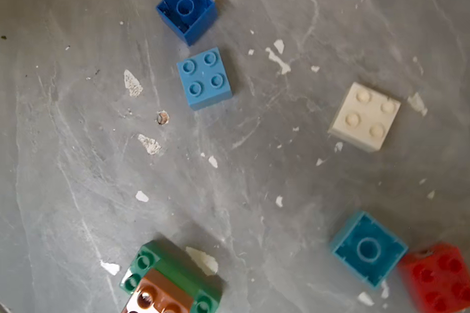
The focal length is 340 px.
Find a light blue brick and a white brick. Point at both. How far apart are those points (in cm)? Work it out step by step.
Light blue brick: at (202, 73), depth ~ 24.3 cm
White brick: at (366, 113), depth ~ 22.1 cm
Offset across the image ~ 11.0 cm
Depth offset = 24.3 - 22.1 = 2.2 cm
Distance = sqrt(offset across the image**2 + depth offset**2) = sqrt(11.0**2 + 2.2**2) = 11.2 cm
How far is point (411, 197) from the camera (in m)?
0.231
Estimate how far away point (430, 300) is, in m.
0.202
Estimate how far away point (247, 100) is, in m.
0.255
